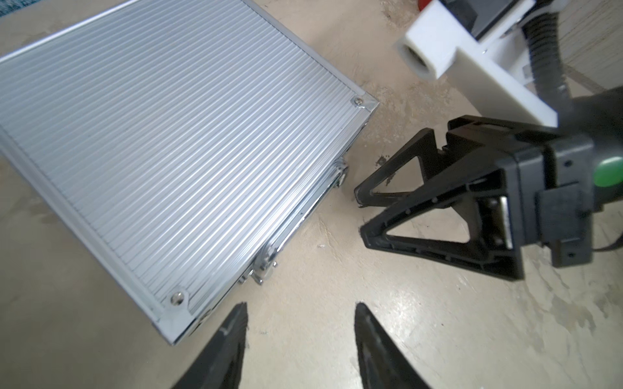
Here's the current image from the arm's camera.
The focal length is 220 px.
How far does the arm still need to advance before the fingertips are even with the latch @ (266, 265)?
1.9 inches ahead.
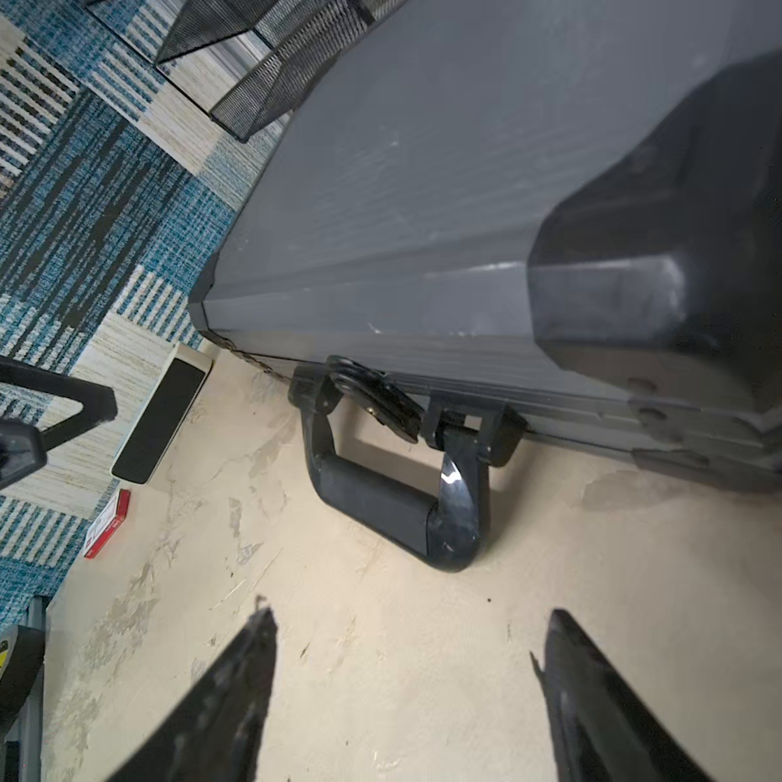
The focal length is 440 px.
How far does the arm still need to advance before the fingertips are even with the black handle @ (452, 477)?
3.1 inches ahead.
